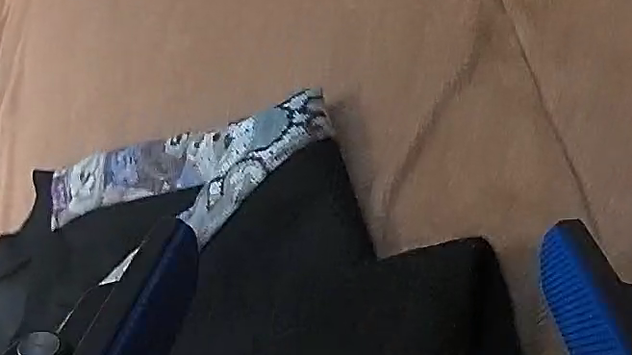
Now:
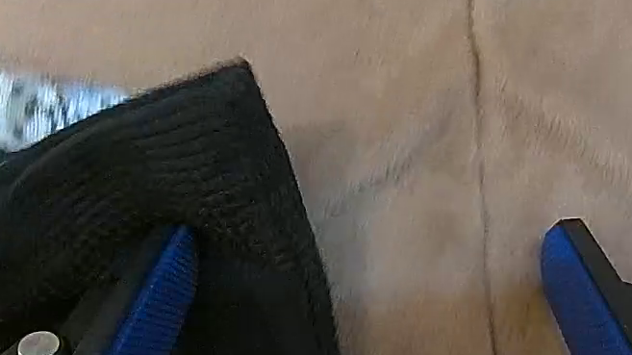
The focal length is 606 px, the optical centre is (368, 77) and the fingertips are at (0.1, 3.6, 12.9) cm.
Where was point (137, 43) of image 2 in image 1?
[286, 70]
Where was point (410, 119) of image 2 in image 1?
[461, 39]
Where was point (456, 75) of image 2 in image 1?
out of view
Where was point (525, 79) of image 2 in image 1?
out of view
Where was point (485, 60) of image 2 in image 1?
out of view
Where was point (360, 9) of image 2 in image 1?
out of view
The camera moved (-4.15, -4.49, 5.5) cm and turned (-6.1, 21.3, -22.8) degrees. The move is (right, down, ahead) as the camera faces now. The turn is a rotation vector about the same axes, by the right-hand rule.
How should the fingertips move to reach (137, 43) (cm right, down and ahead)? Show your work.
Match in image 1: (286, 70)
Lens distortion: small
Corrected for the turn = (286, 70) rotated by (6.1, -21.3, 22.8) degrees = (61, -84)
Parallax in y = -84 − 43 = -127 px
Pixels from centre = -84 − 77 = -161 px
Depth = (focal length × move down − pixels from centre × move ahead) ÷ parallax = (606 × (-4.49) − (-161) × 5.5) ÷ (-127) = (-2720.94 − (-885.5)) ÷ (-127) = -1835.44 ÷ (-127) = 14.5 cm
Right of the camera ≈ -5.8 cm
Down from the camera ≈ -0.9 cm
Offset = (right, down, depth) − fingertips = (-5.8, -0.9, 14.5) − (0.1, 3.6, 12.9) = (-5.9, -4.5, 1.6) cm
If I closed now, would that point be between the fingertips? no
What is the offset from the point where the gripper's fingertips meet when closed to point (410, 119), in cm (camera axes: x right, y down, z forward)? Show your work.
Match in image 1: (461, 39)
Lens distortion: small
Corrected for the turn = (461, 39) rotated by (6.1, -21.3, 22.8) degrees = (259, -31)
Parallax in x = 259 − 410 = -151 px
Pixels from centre = 259 − 368 = -109 px
Depth = (focal length × move right − pixels from centre × move ahead) ÷ parallax = (606 × (-4.15) − (-109) × 5.5) ÷ (-151) = (-2514.9 − (-599.5)) ÷ (-151) = -1915.4 ÷ (-151) = 12.7 cm
Right of the camera = (x − centre x) × depth ÷ focal length = (410 − 368) × 12.7 ÷ 606 = 0.9 cm
Down from the camera = (y − centre y) × depth ÷ focal length = (119 − 77) × 12.7 ÷ 606 = 0.9 cm
Offset = (right, down, depth) − fingertips = (0.9, 0.9, 12.7) − (0.1, 3.6, 12.9) = (0.8, -2.7, -0.2) cm
If I closed now, would that point be between the fingertips? no
